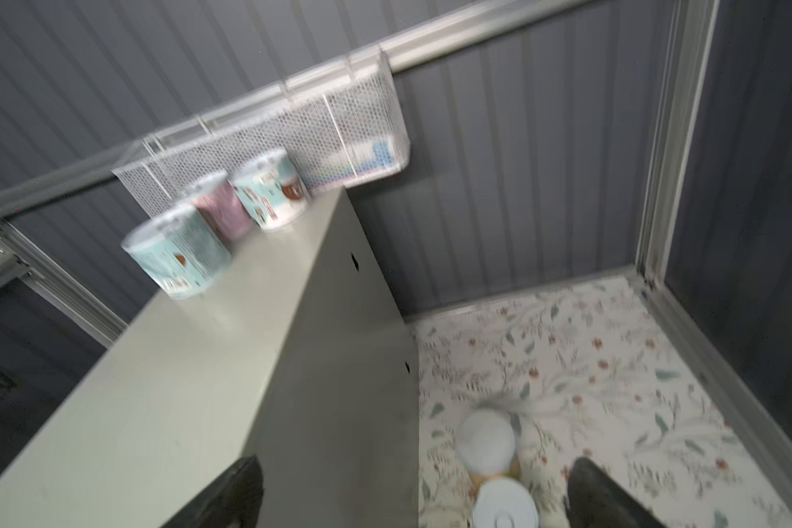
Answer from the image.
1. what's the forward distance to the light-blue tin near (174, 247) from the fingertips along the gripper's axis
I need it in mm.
About 245 millimetres, forward only.
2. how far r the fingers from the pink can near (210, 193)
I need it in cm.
The gap is 40.7 centimetres.
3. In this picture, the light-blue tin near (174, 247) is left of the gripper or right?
Should be left.
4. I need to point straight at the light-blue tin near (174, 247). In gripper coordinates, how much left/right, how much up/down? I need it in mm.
Go 229 millimetres to the left and 25 millimetres down.
